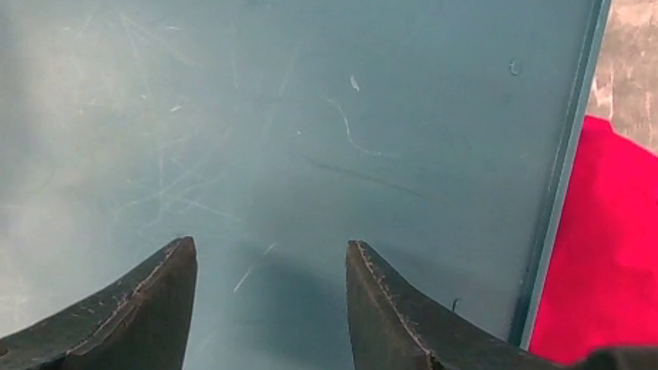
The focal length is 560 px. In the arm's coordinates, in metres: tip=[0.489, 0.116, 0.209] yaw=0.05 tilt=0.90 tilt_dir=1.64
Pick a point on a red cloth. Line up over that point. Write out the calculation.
Red cloth: pixel (641, 258)
Spot straight below the gripper: (274, 242)
Error right in the picture ≈ 0.174 m
Error up in the picture ≈ -0.014 m
Picture right, in the arm's axes = (cos(yaw), sin(yaw)) = (cos(0.05), sin(0.05)) = (0.999, 0.050)
Picture up, in the arm's axes = (-sin(yaw), cos(yaw)) = (-0.050, 0.999)
Move = error right × picture right + error up × picture up = 0.174 × (0.999, 0.050) + (-0.014) × (-0.050, 0.999) = (0.175, -0.005) m
New position = tip + move = (0.489, 0.116) + (0.175, -0.005) = (0.664, 0.111) m
Length of the move = √(0.175² + (-0.005)²) = 0.175 m
Lined up to begin with (within 0.02 m)? 0.175 ≥ 0.02, so no
